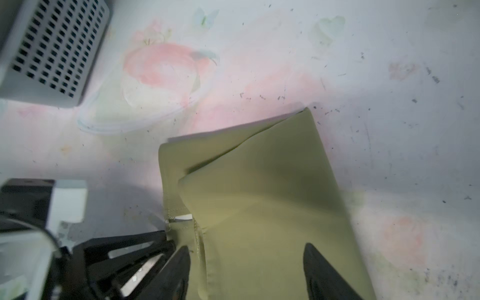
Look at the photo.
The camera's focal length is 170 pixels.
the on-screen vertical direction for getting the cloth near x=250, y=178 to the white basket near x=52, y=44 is up
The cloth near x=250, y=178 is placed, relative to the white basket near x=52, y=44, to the right in this shot.
